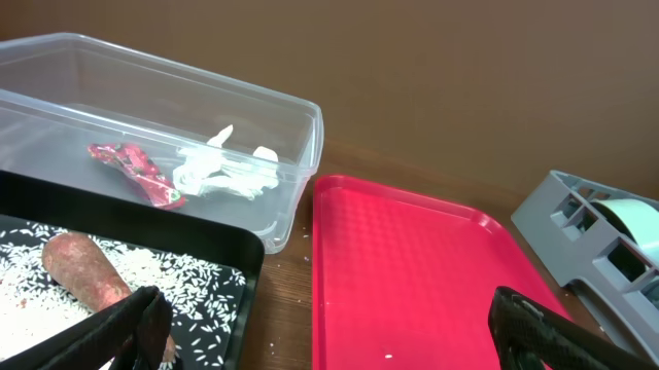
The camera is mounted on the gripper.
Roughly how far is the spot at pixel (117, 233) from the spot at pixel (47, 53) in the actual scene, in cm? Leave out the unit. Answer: 23.1
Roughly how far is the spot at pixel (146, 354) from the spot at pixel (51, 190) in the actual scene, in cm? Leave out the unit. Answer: 26.2
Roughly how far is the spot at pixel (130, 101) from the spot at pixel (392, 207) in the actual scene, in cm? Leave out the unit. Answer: 38.1
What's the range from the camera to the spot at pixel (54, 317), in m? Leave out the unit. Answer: 0.224
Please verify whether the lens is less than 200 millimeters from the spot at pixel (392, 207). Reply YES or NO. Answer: NO
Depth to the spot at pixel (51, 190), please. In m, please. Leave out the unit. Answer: 0.270
